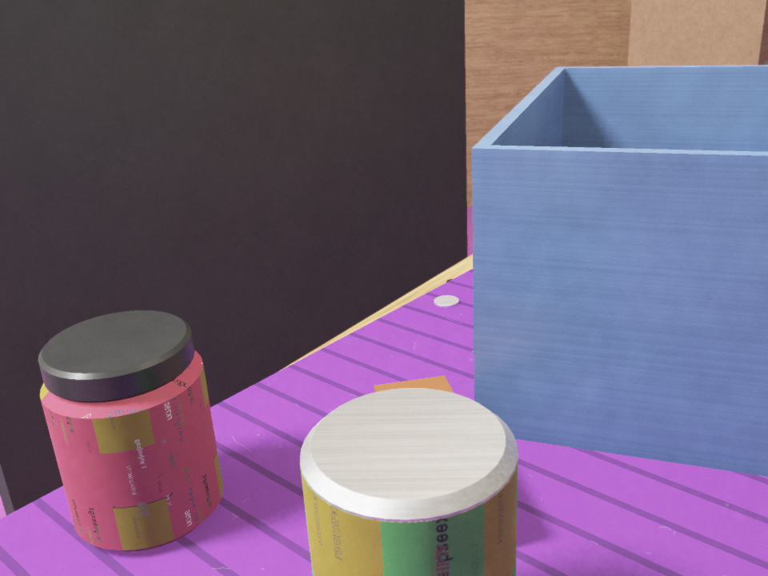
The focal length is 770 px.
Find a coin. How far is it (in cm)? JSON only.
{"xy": [446, 301], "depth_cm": 62.8}
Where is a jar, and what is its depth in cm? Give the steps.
Pixel: (131, 429)
Edges: (105, 315), (162, 545)
Apparent size = √((162 − 105)² + (545 − 315)²) = 237 px
Actual size ≈ 11.7 cm
Distance = focal length × actual size ÷ apparent size = 770 × 11.7 ÷ 237 = 38.0 cm
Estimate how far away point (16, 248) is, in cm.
63.4
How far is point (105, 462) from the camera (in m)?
0.350
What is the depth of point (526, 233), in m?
0.397
